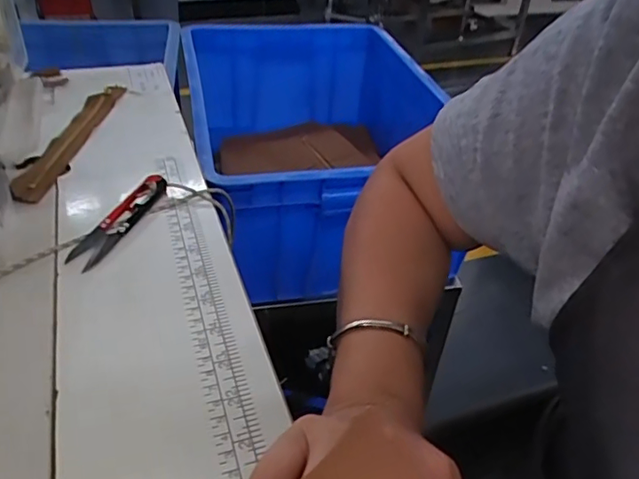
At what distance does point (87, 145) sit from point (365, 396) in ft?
1.17

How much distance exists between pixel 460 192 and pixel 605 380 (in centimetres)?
15.0

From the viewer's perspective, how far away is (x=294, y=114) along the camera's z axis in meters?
1.10

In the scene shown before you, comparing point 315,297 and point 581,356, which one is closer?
point 581,356

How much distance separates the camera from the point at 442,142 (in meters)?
0.36

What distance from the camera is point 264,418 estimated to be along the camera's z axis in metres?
0.28

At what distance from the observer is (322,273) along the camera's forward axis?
2.292 feet

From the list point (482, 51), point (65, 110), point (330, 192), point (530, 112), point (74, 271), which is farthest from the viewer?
point (482, 51)

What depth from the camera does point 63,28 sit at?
3.203 feet

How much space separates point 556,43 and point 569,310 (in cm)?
14.4

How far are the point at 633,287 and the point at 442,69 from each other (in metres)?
2.50

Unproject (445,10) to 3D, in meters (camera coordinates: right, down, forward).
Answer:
(0.614, -1.114, 2.679)

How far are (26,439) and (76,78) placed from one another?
43.8cm

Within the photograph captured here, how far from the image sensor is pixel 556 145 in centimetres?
29.6

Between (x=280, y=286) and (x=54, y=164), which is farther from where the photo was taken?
(x=280, y=286)

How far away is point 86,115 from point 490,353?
37.50 inches

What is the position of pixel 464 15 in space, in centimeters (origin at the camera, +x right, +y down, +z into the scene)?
(70.1, -108.3, 266.6)

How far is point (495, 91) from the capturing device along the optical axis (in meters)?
0.34

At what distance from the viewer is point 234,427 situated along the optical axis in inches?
10.84

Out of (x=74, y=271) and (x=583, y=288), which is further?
(x=74, y=271)

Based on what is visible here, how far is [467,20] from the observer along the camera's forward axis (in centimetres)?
264.4

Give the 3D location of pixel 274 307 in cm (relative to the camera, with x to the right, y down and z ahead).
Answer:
(-5.8, 8.8, 71.3)

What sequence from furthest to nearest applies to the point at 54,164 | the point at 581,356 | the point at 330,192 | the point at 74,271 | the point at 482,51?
the point at 482,51
the point at 330,192
the point at 54,164
the point at 74,271
the point at 581,356
